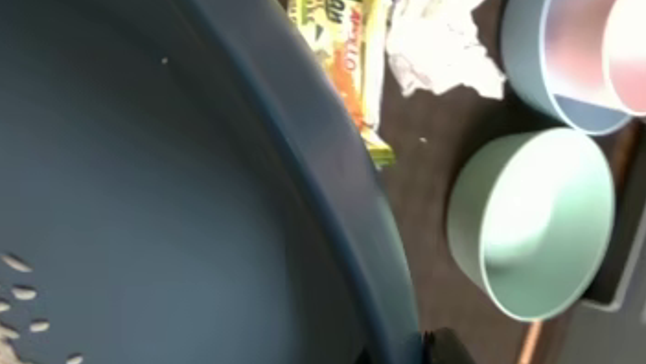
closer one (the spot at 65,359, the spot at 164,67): spot at 164,67
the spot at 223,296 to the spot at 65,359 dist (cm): 4.5
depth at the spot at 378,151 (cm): 32.3
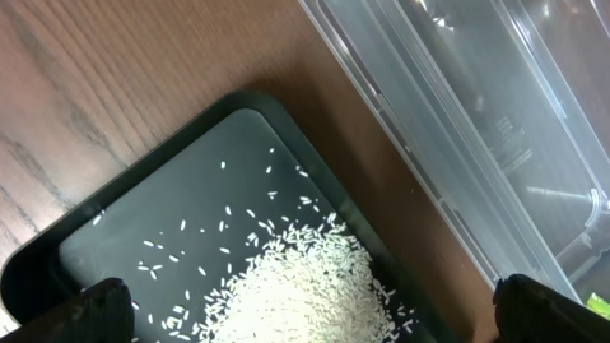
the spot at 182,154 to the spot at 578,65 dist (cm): 31.5
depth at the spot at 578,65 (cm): 32.5
